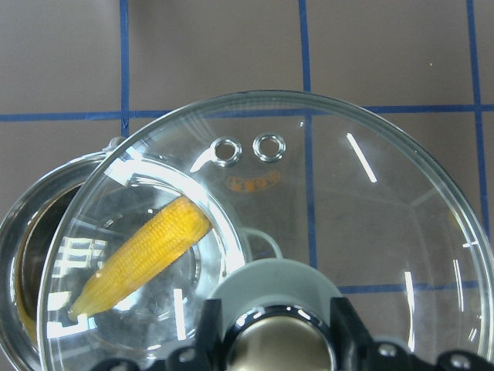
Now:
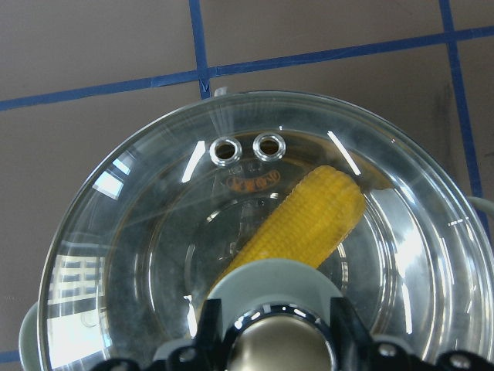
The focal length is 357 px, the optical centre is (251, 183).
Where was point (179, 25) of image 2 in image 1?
[112, 77]
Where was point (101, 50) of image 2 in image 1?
[51, 87]
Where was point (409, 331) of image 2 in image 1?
hidden
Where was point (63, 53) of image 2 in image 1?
[23, 86]
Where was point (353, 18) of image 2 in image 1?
[239, 88]
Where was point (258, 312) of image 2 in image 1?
moved
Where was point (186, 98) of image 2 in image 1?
[110, 131]
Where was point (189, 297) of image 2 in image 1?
hidden
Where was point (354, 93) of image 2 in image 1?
hidden
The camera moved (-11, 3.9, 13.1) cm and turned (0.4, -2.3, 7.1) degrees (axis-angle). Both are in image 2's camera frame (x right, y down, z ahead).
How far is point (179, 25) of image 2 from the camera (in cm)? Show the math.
Same point in image 1: (112, 77)
Lens distortion: small
With the camera's turn undone = (112, 77) rotated by (-0.4, 2.3, -7.1) degrees = (117, 98)
Disparity in y = 98 - 25 = 73 px
Pixels from centre = 98 - 183 = -85 px
Depth = (focal length × move down - pixels from centre × move ahead) / disparity = (357 × 3.9 - (-85) × 13.1) / 73 = (1392.3 - (-1113.5)) / 73 = 2505.8 / 73 = 34.3 cm
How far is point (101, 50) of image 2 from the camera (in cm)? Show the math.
Same point in image 1: (51, 87)
Lens distortion: small
With the camera's turn undone = (51, 87) rotated by (-0.4, 2.3, -7.1) degrees = (60, 116)
Disparity in y = 116 - 50 = 66 px
Pixels from centre = 116 - 183 = -67 px
Depth = (focal length × move down - pixels from centre × move ahead) / disparity = (357 × 3.9 - (-67) × 13.1) / 66 = (1392.3 - (-877.7)) / 66 = 2270 / 66 = 34.4 cm
